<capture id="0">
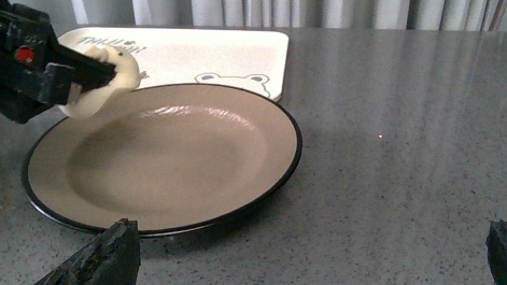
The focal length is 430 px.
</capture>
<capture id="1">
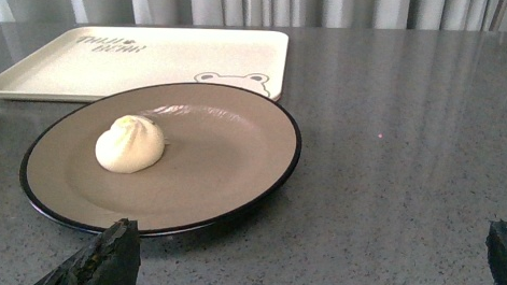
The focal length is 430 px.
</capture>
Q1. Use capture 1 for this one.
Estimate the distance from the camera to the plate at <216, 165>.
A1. 0.374 m

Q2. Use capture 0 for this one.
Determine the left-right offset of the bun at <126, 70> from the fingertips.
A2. Left: 0.127 m

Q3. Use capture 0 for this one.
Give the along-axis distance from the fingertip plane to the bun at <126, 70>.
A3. 0.256 m

